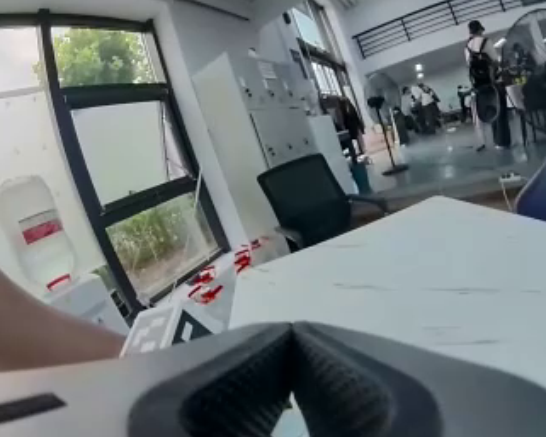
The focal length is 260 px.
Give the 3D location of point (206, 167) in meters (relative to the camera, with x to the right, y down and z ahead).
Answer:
(-0.558, -0.421, 2.087)

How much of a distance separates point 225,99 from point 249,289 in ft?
4.956

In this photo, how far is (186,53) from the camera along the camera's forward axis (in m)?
1.801

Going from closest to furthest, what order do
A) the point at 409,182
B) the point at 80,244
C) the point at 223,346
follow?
the point at 223,346
the point at 80,244
the point at 409,182

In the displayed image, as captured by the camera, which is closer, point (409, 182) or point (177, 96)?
point (177, 96)

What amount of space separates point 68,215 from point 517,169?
144.18 inches

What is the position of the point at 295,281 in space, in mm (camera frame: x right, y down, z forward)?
(53, 155, 623)

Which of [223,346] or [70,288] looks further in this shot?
[70,288]

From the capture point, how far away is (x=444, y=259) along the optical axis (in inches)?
18.01

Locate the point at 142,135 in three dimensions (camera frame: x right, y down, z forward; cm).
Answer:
(-107.0, -65.6, 189.9)

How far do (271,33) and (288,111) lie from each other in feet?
5.758

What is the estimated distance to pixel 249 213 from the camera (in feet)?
6.624

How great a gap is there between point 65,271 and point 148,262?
3.214 feet

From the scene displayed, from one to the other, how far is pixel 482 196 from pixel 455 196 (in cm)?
26.5

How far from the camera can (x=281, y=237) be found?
6.251 ft

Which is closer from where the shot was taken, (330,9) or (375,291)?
(375,291)

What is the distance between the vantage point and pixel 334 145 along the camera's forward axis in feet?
8.615

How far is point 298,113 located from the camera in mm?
2165

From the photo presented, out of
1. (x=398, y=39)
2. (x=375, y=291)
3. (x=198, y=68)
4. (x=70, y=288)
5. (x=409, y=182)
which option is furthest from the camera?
(x=398, y=39)

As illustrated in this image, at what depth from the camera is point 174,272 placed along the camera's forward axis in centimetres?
205.8

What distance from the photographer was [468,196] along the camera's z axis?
197.1 centimetres

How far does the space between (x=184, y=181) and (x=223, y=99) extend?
2.498 ft

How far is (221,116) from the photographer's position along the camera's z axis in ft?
5.898
